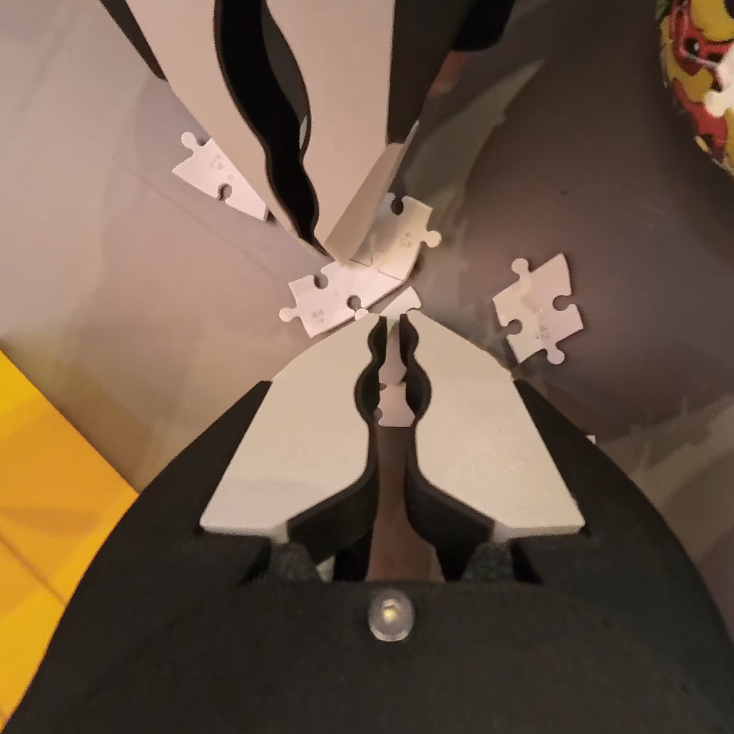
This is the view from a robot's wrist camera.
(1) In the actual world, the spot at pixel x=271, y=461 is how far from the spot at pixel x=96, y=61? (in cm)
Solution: 17.8 centimetres.
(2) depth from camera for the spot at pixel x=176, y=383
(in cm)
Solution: 16.8 centimetres.
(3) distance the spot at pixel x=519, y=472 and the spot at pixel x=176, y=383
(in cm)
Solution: 14.6 centimetres.
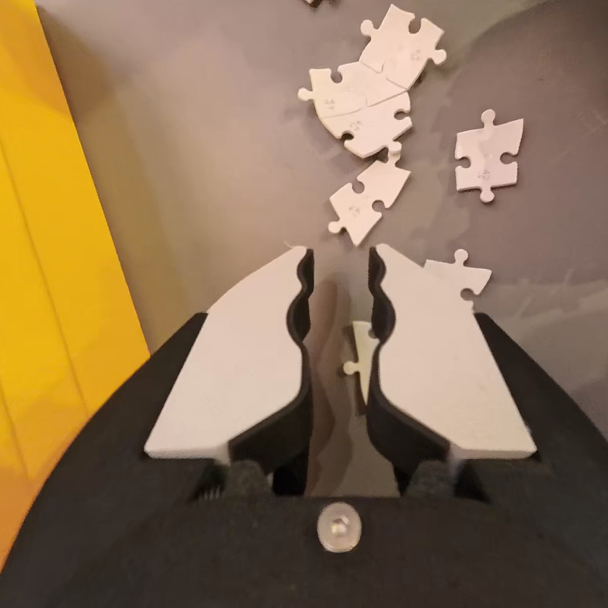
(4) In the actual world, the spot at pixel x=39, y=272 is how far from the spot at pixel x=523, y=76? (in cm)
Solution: 20.5 centimetres.
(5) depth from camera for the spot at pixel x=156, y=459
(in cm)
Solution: 6.7 centimetres.
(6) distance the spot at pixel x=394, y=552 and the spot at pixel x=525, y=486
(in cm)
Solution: 2.5 centimetres.
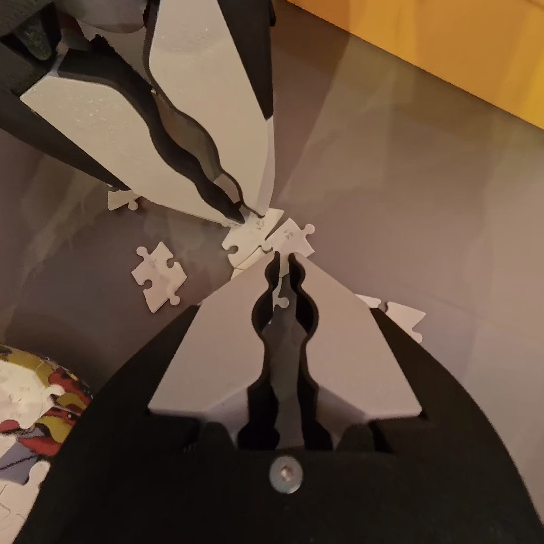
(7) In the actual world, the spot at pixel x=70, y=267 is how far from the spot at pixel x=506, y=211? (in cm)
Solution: 24.8 centimetres.
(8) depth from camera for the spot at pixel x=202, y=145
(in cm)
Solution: 17.2 centimetres.
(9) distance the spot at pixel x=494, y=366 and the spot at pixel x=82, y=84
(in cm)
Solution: 20.2 centimetres.
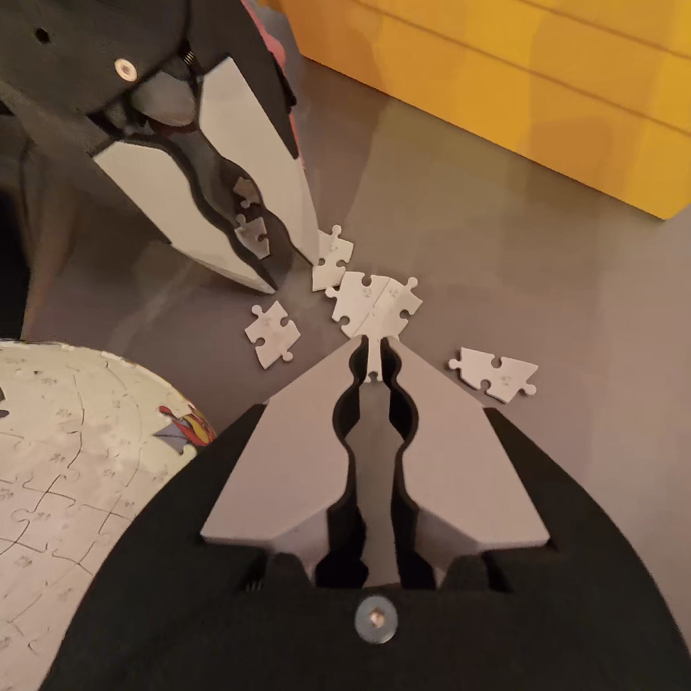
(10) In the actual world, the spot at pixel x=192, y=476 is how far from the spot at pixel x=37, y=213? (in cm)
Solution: 29.8 centimetres.
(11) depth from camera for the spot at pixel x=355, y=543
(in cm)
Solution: 17.0 centimetres.
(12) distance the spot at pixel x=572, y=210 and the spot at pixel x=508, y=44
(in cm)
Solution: 8.9 centimetres.
